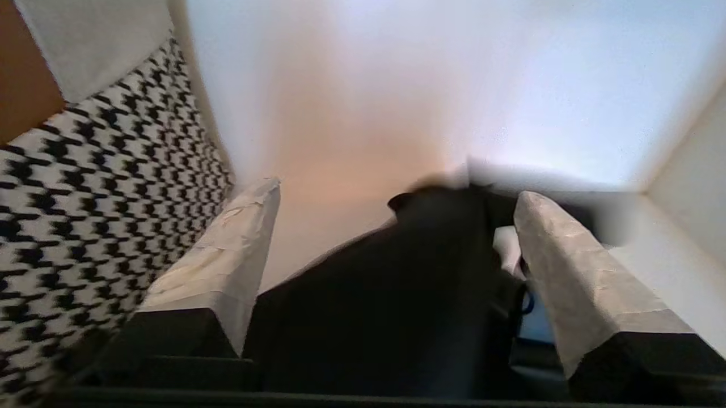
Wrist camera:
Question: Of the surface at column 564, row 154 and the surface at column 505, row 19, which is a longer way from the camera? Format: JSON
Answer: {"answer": "surface at column 564, row 154"}

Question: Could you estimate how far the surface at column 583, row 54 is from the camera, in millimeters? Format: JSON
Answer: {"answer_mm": 461}

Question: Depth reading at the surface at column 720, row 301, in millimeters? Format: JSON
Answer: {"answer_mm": 422}

